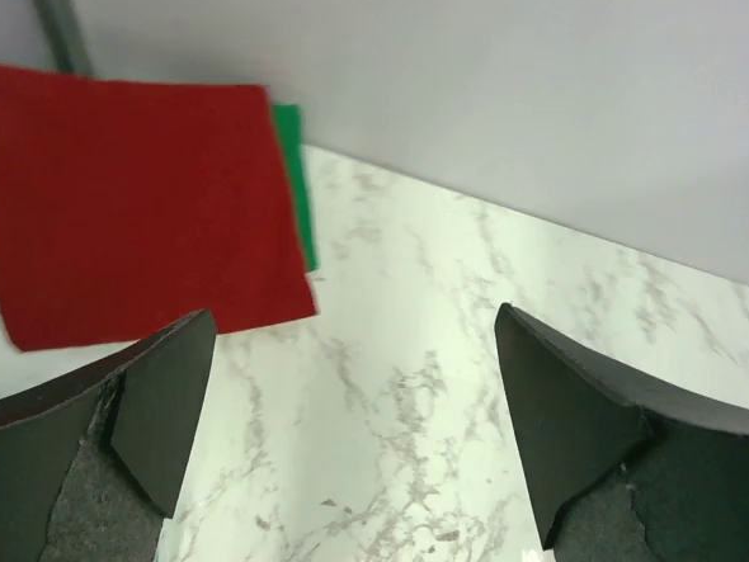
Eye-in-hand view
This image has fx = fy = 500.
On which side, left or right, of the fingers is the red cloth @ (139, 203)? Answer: The red cloth @ (139, 203)? left.
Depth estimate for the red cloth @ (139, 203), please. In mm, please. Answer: Its depth is about 386 millimetres.
